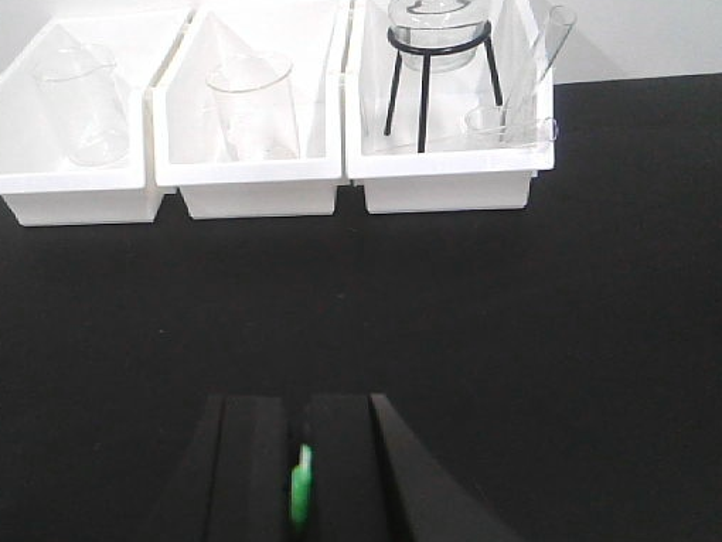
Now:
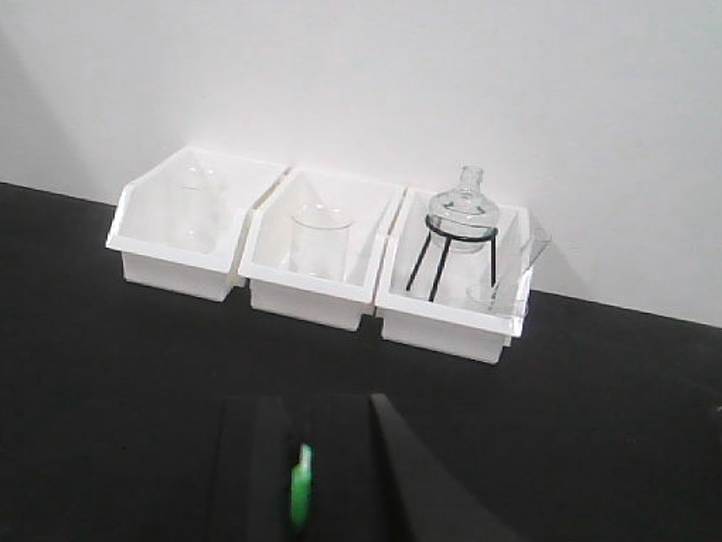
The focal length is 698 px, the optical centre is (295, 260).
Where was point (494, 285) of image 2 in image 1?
[502, 103]
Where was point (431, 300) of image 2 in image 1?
[421, 150]
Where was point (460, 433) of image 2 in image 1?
[503, 327]
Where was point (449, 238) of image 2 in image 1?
[427, 55]
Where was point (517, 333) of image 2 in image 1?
[547, 164]
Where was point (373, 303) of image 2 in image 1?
[345, 176]
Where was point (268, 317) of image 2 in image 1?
[216, 225]
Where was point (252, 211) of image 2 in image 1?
[152, 91]
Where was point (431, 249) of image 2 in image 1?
[405, 76]
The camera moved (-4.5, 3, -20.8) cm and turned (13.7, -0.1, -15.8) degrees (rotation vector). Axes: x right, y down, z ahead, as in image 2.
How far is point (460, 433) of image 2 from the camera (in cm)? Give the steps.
In image 1: (503, 327)
Lens distortion: small
Without the rotation = (503, 327) rotated by (-13.7, 0.1, 15.8) degrees = (466, 560)
Disparity in y = 560 − 433 = 127 px
Pixels from centre = 560 − 260 = 300 px
Depth = (focal length × move down − pixels from centre × move ahead) / disparity = (698 × 3 − 300 × (-20.8)) / 127 = (2094 − (-6240)) / 127 = 8334 / 127 = 65.6 cm
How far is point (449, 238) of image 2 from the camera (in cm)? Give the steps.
In image 1: (427, 55)
Lens distortion: small
Without the rotation = (427, 55) rotated by (-13.7, 0.1, 15.8) degrees = (451, 267)
Disparity in y = 267 − 238 = 29 px
Pixels from centre = 267 − 260 = 7 px
Depth = (focal length × move down − pixels from centre × move ahead) / disparity = (698 × 3 − 7 × (-20.8)) / 29 = (2094 − (-145.6)) / 29 = 2239.6 / 29 = 77.2 cm
